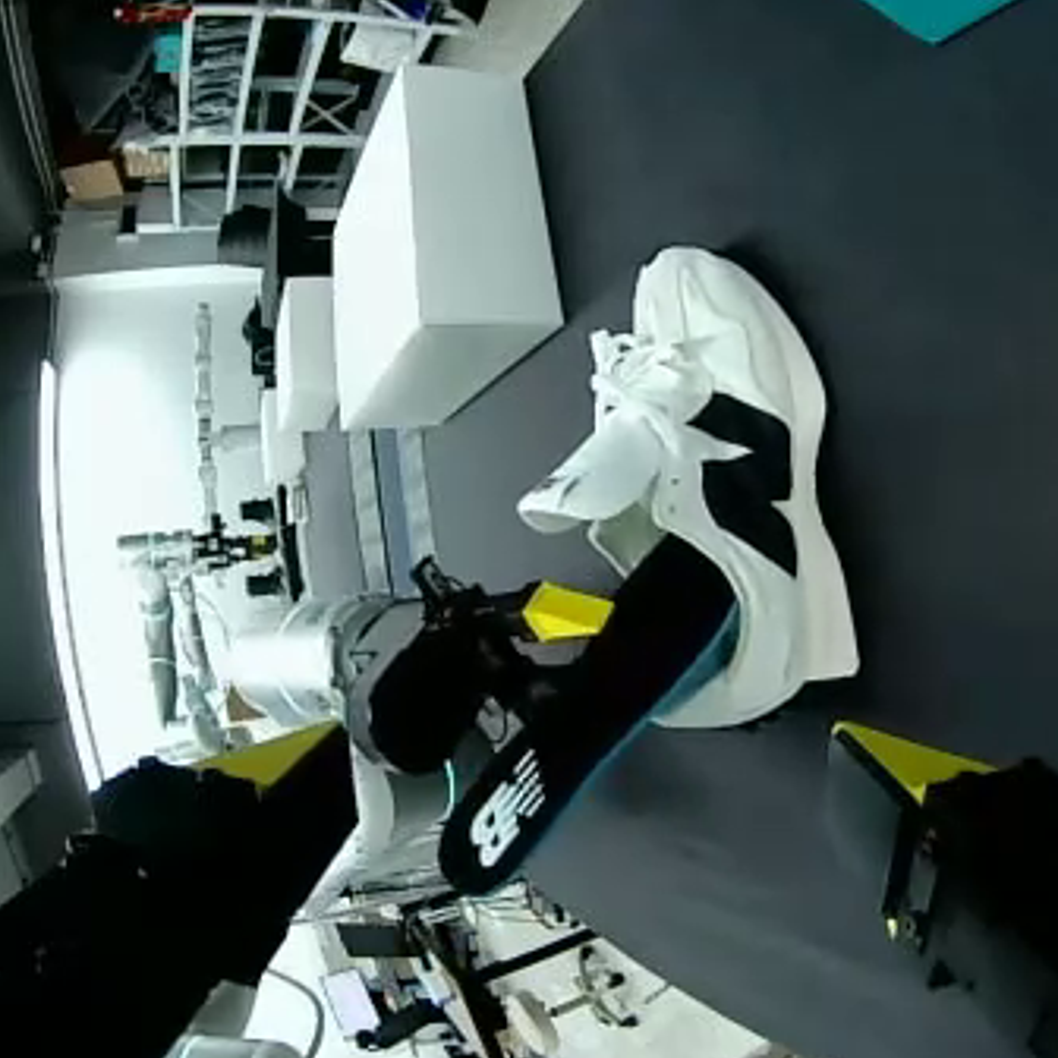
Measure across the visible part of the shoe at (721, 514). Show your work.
Physical size: about 24.4 cm
Edge pixels: (599, 334), (830, 676)
Size in pixels = sqrt((830 - 599)^2 + (676 - 334)^2) = 413 px
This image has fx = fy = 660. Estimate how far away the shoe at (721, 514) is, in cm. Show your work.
Depth = focal length * physical size / size in pixels = 660 * 24.4 / 413 = 39.0 cm
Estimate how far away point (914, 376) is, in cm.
30.9
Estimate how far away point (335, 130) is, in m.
3.67
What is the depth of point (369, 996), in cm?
401.6
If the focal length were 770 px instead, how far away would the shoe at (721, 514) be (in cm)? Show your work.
Depth = focal length * physical size / size in pixels = 770 * 24.4 / 413 = 45.5 cm
